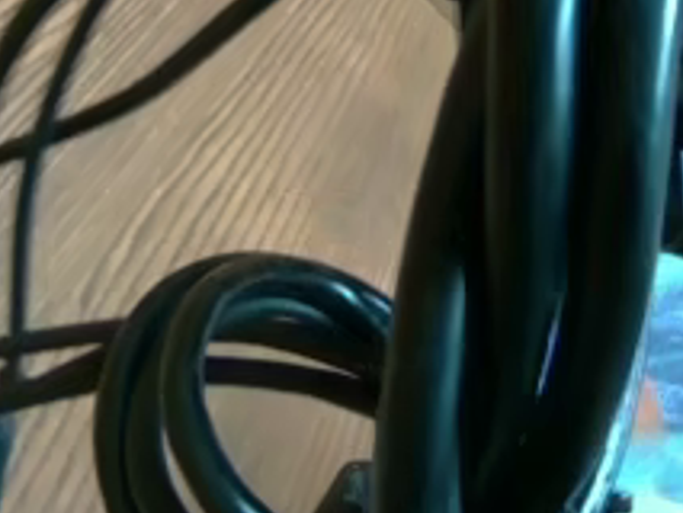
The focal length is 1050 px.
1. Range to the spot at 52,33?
About 611 millimetres
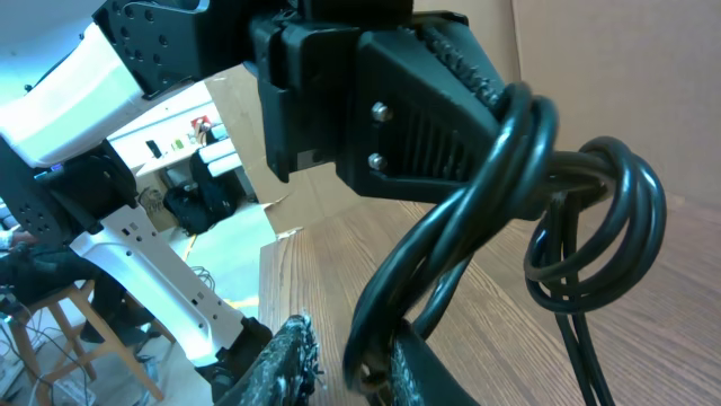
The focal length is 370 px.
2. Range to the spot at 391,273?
About 92 millimetres
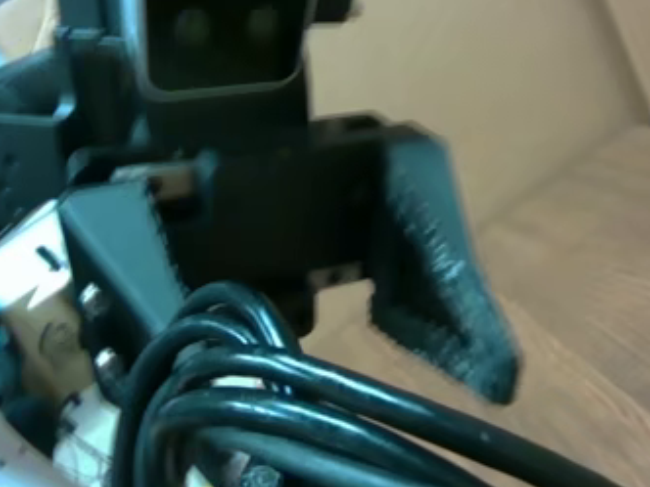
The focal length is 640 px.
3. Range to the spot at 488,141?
About 1017 millimetres
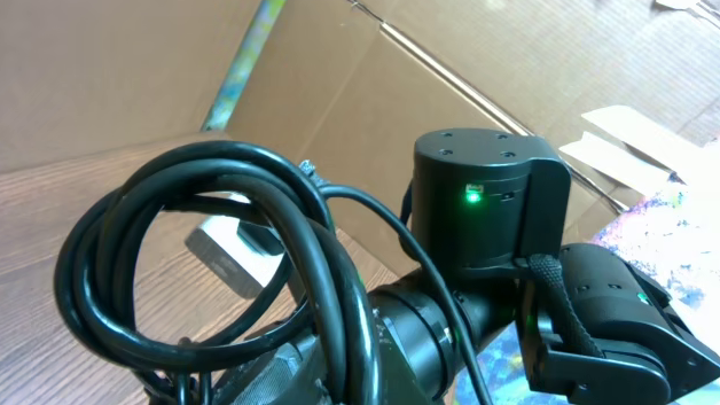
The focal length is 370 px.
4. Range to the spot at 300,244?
About 78 millimetres
